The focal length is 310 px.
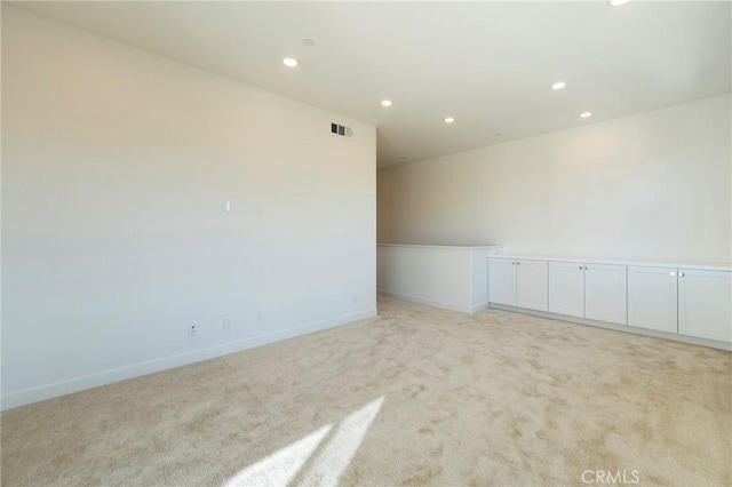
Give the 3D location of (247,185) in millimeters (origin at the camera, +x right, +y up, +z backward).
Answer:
(-1317, 643, -3498)

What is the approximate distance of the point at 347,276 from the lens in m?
4.49

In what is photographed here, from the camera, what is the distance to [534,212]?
521 centimetres

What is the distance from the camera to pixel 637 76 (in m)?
3.25

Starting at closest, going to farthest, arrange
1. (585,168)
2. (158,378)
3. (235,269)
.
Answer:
(158,378) < (235,269) < (585,168)

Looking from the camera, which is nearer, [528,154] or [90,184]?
[90,184]

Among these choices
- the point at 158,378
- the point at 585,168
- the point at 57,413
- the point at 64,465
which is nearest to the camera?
the point at 64,465

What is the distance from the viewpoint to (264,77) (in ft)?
10.9

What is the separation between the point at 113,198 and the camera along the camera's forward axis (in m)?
2.72

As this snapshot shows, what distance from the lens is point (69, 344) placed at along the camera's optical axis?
8.35 feet

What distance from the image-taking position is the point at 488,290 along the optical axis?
209 inches

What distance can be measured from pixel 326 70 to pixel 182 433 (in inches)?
129

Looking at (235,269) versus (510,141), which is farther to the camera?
(510,141)

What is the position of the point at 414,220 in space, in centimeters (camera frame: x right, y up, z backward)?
(109, 53, -705)

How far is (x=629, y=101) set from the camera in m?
3.85

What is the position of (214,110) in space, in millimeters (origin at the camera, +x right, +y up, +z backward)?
(-1573, 1383, -3264)

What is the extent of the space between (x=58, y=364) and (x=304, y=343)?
6.86 feet

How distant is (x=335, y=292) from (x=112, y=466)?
2.85m

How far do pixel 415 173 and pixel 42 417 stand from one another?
6467 mm

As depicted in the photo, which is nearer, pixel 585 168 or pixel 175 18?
pixel 175 18

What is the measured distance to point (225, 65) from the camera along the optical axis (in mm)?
3100

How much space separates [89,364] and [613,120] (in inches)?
262

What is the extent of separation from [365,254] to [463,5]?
317 cm
